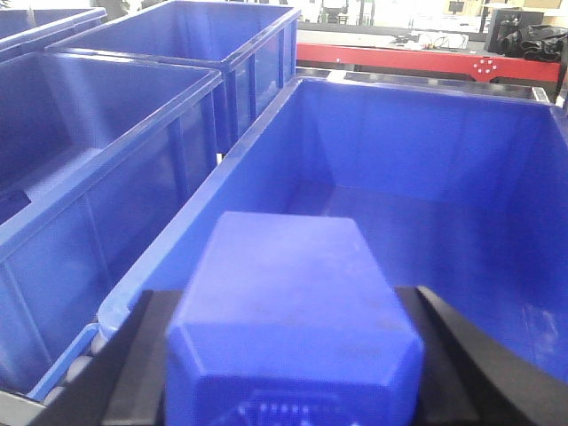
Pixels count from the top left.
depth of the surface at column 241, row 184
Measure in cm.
42.8
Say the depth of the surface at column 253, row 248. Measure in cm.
9.3
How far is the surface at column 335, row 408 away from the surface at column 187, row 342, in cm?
2.4
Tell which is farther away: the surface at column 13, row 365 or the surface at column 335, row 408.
surface at column 13, row 365
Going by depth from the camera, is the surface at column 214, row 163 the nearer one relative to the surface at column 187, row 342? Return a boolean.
false
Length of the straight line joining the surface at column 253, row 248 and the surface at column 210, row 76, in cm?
58.9
